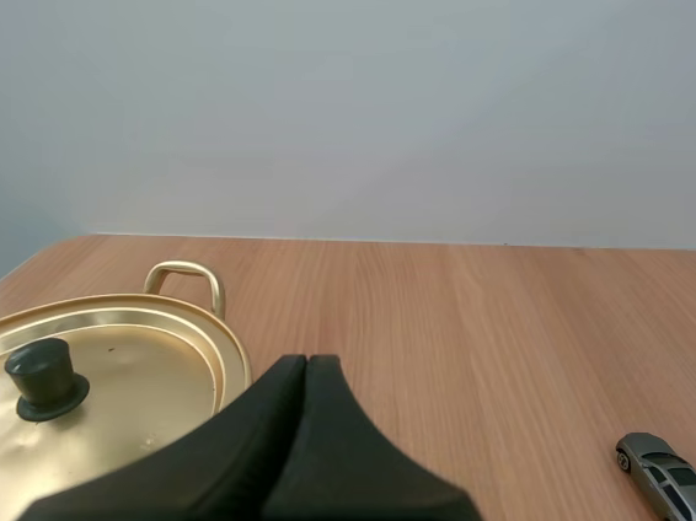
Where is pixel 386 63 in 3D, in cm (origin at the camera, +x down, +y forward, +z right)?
(-17.4, 41.7, 3.4)

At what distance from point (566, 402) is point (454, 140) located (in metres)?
0.254

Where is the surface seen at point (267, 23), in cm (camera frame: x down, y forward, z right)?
(-20.3, 40.7, -6.9)

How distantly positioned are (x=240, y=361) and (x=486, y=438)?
0.153m

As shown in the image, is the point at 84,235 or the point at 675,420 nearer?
the point at 675,420

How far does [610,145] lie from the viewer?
44.0 centimetres

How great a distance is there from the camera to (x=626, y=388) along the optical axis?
314mm

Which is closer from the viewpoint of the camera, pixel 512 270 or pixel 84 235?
pixel 512 270

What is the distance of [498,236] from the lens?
19.54 inches

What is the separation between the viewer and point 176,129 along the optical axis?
46.1 centimetres

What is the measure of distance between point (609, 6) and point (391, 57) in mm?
183

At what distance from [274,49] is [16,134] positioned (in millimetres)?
275

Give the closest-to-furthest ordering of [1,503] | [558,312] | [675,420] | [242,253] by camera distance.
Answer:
[1,503]
[675,420]
[558,312]
[242,253]

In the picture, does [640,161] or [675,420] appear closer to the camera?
[675,420]

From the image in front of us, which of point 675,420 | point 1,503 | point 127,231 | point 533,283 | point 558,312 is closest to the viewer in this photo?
point 1,503

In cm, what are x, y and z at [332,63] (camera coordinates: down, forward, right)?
(-17.5, 42.0, -1.4)

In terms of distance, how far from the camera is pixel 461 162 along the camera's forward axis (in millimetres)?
459

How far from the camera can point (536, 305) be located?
0.399 m

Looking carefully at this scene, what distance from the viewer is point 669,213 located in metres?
0.470

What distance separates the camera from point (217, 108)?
1.468 feet

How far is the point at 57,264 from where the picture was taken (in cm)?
46.3

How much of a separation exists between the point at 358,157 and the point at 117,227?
27.4 centimetres

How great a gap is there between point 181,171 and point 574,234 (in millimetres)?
408
